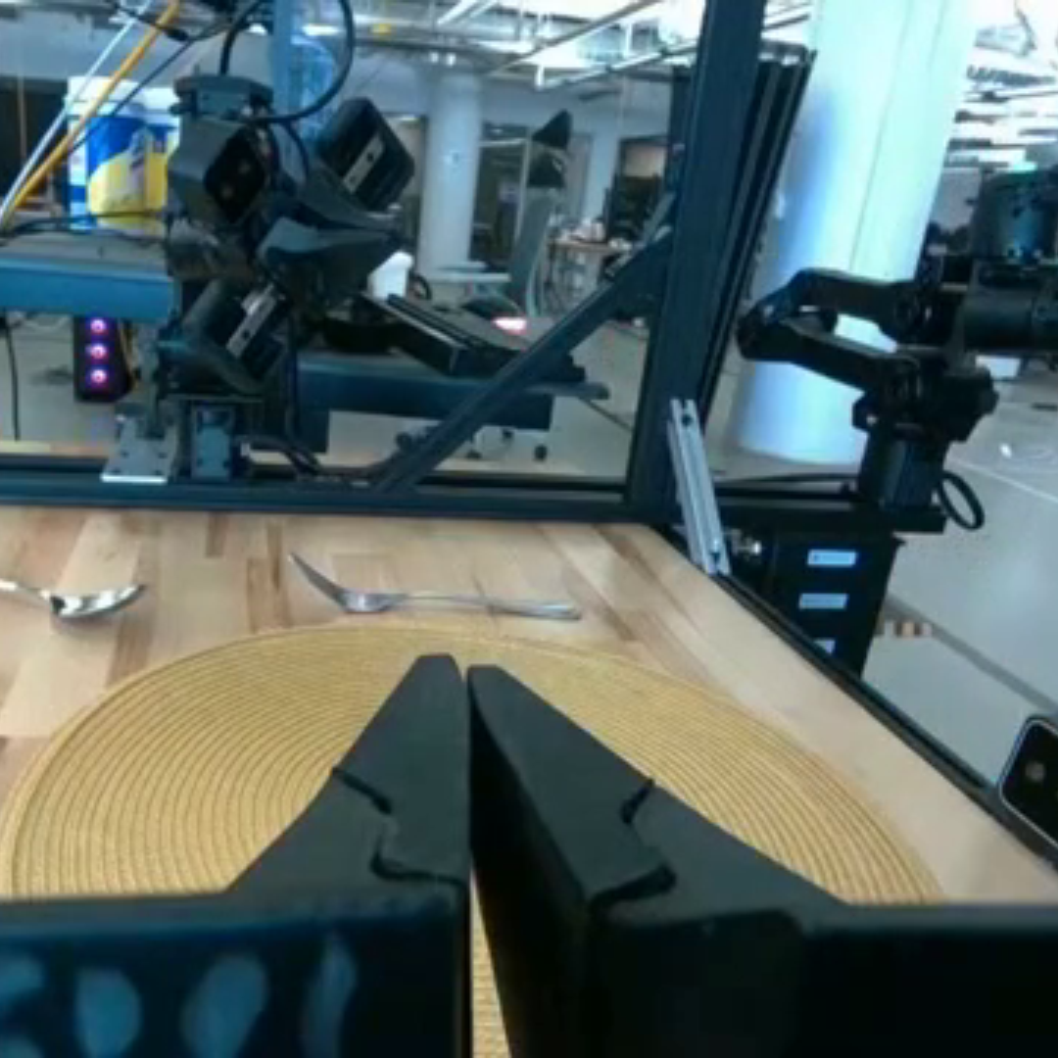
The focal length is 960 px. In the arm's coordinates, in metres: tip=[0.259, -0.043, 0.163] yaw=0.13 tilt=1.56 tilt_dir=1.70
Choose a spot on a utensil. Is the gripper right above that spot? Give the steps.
Utensil: pixel (357, 601)
Where the gripper would land: below the image
Gap right in the image ≈ -0.016 m
Gap up in the image ≈ 0.314 m
Image right, in the arm's axes = (cos(yaw), sin(yaw)) = (cos(0.13), sin(0.13)) = (0.992, 0.130)
Image up, in the arm's axes = (-sin(yaw), cos(yaw)) = (-0.130, 0.992)
Move = gap right * image right + gap up * image up = -0.016 * (0.992, 0.130) + 0.314 * (-0.130, 0.992) = (-0.057, 0.309) m
Goal = tip + move = (0.259, -0.043) + (-0.057, 0.309) = (0.202, 0.266) m
Distance to move = sqrt((-0.057)^2 + 0.309^2) = 0.314 m
Lined up (within 0.02 m)? 0.314 >= 0.02, so no
